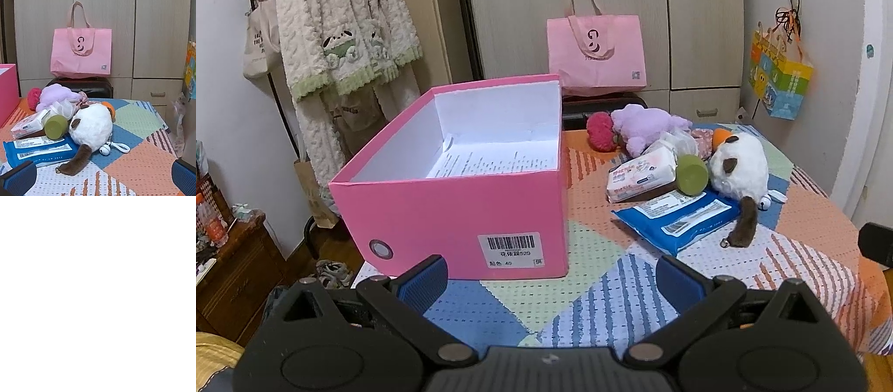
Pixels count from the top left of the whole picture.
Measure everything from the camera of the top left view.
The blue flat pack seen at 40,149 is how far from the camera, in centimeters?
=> 33.9 centimeters
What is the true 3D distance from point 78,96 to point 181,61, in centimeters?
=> 100.5 centimeters
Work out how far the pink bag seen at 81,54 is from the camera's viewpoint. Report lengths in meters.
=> 1.101 meters
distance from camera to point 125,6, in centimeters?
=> 113.0 centimeters
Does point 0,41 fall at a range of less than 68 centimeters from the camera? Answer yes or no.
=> No
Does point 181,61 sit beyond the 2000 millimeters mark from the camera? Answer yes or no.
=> No
